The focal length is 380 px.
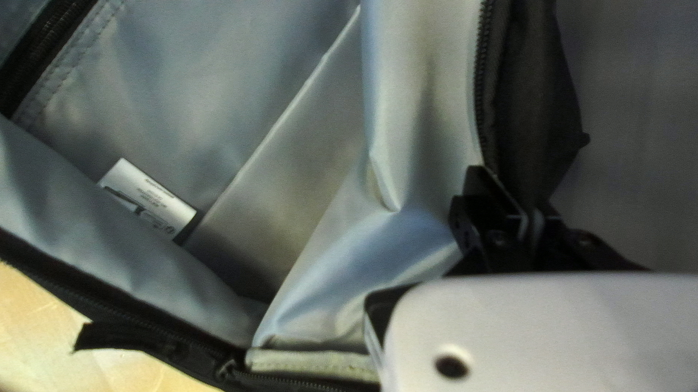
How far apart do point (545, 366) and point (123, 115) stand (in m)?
0.21

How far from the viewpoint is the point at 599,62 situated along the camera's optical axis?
0.44 metres

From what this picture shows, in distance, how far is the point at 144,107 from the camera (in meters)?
0.20

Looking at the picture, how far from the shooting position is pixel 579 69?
1.508 feet

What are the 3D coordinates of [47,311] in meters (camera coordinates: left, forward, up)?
(0.162, 0.210, -0.067)

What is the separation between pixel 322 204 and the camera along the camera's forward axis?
245 millimetres

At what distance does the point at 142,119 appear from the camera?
0.20 meters

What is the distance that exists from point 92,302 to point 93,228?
34mm

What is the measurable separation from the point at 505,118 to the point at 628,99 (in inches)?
16.28

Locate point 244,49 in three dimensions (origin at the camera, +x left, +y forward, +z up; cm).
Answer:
(5.4, 21.3, 7.9)

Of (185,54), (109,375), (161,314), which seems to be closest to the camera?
(161,314)

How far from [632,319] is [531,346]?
0.02 meters

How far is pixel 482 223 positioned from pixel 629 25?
16.65 inches

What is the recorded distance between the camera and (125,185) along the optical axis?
21.0 centimetres

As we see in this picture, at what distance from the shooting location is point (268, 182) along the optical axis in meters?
0.23

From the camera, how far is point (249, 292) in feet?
0.82

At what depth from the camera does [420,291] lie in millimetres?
89

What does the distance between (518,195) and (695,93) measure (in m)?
0.40

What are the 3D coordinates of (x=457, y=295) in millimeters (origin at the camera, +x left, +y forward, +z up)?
(-26, 86, -24)

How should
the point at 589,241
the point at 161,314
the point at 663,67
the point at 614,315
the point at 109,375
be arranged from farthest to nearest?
the point at 663,67, the point at 109,375, the point at 161,314, the point at 589,241, the point at 614,315

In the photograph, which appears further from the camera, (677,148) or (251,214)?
(677,148)

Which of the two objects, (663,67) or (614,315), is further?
(663,67)

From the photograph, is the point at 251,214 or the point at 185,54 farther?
the point at 251,214
